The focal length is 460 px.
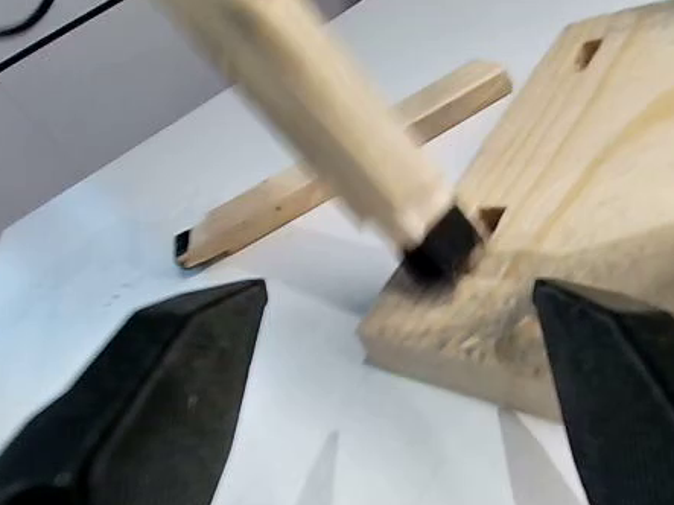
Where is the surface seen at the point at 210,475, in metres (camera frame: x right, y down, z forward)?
(-0.020, 0.036, 0.075)

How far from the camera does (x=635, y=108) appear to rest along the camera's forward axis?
0.180m

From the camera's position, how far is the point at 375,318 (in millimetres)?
169

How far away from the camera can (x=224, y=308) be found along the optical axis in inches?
3.23

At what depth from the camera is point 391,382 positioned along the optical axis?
0.168 m

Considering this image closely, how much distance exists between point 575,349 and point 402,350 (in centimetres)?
8.4

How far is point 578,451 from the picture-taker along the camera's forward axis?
0.075 metres

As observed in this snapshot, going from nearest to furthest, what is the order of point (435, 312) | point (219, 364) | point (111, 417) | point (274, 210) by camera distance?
point (111, 417)
point (219, 364)
point (435, 312)
point (274, 210)

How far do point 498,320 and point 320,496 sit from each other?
0.081 metres

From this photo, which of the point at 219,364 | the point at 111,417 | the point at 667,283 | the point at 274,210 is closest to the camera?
the point at 111,417

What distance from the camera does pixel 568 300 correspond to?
80mm

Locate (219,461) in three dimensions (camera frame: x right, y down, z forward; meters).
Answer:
(-0.020, 0.036, 0.079)

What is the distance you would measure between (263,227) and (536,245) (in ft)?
0.611

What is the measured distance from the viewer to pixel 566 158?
0.179 m

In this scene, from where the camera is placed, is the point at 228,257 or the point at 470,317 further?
the point at 228,257

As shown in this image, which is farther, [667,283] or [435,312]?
[435,312]

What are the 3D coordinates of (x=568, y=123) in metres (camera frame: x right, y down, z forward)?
(0.101, -0.056, 0.197)

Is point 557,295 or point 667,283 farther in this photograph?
point 667,283

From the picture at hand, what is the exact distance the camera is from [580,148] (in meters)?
0.180

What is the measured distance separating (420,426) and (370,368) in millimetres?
35

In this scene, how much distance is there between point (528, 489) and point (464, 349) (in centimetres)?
4.2

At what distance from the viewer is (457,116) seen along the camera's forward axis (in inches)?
11.61

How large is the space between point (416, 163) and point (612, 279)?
0.226 ft
